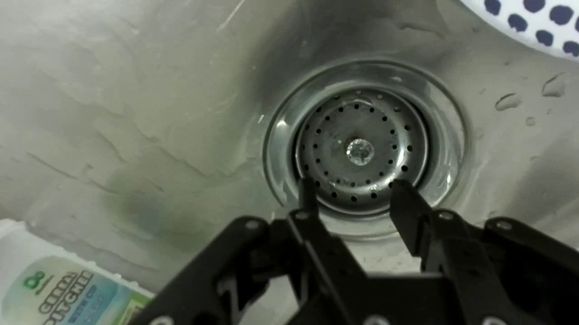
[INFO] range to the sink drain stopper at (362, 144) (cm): 19.1
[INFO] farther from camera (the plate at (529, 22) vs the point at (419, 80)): point at (419, 80)
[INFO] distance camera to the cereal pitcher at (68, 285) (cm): 18.1
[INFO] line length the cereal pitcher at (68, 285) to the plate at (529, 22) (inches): 10.0
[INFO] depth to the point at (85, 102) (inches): 6.9
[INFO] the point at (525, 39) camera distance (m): 0.135
